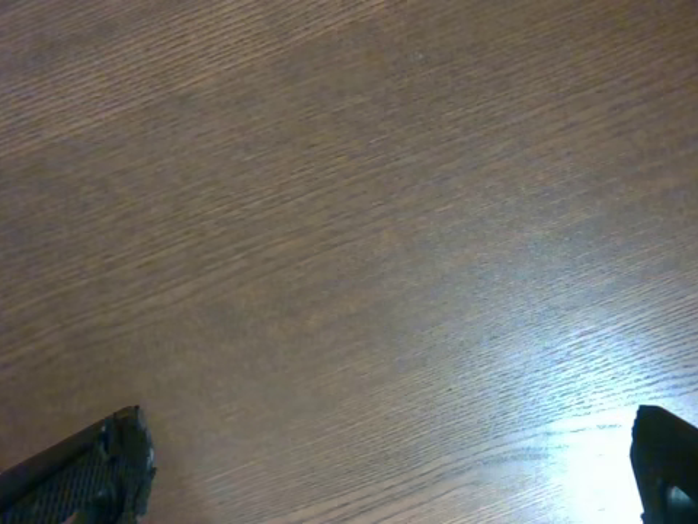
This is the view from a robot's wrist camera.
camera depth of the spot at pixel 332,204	258 mm
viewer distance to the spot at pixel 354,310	268 mm
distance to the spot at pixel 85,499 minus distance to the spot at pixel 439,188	-174 mm
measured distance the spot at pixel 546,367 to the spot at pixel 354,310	121 mm
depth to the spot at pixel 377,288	266 mm
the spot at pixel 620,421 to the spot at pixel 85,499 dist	299 mm
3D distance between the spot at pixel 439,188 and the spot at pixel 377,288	66 mm
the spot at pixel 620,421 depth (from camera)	283 mm
